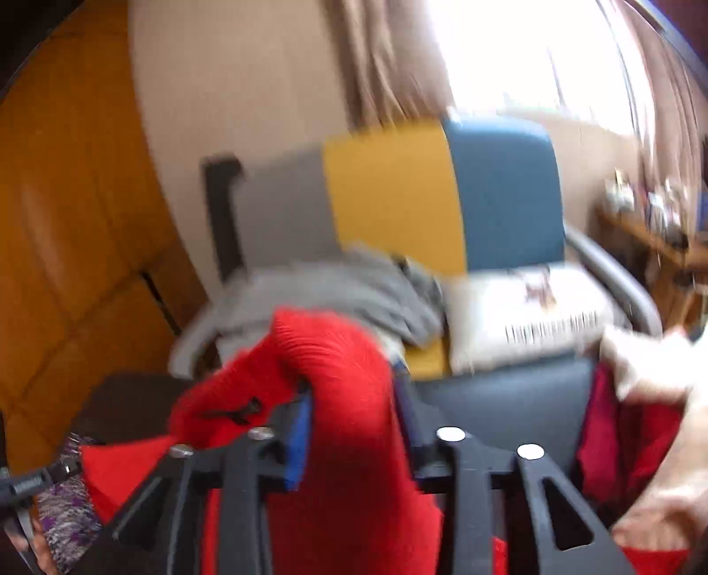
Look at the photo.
So how far away from us is point [251, 300] in this picture, in cm? Just the number.
Answer:
74.4
Is point [504, 375] nearer than 50cm to the camera or not?
Answer:
Yes.
I need to know which of point [509, 442] and point [340, 494] is farther from the camera.
Answer:
point [509, 442]
